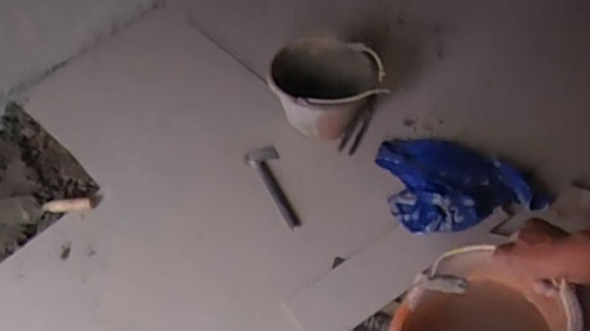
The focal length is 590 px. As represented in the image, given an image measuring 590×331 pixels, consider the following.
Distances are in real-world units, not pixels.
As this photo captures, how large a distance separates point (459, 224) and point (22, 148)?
4.125ft

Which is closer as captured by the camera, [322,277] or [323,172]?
[322,277]

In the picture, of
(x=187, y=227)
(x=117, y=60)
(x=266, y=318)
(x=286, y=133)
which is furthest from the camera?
(x=117, y=60)

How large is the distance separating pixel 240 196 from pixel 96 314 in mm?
466

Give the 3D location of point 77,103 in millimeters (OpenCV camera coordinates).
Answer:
(-761, -216, 2031)

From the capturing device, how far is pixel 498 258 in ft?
2.24

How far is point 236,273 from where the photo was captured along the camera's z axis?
1419 mm

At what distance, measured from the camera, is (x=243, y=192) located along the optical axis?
157.0cm

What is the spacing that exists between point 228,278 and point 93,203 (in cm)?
45.4

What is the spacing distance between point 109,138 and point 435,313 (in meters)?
1.24

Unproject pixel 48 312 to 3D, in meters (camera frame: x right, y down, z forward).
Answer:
(-0.589, 0.352, 1.366)

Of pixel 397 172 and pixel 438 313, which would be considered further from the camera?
pixel 397 172

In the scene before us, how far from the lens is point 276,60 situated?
66.96 inches

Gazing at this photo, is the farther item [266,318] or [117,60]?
[117,60]

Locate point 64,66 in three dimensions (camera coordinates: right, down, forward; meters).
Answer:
(-0.783, -0.336, 1.966)

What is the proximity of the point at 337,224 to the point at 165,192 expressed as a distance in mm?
493

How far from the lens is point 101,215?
156.0 centimetres

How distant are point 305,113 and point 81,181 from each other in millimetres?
682

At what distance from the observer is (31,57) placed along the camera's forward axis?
1.86m

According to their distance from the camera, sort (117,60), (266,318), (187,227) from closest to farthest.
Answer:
(266,318)
(187,227)
(117,60)

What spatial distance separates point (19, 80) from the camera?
6.065 feet

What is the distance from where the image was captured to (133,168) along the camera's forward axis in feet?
5.57

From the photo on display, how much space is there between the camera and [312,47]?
5.446 ft
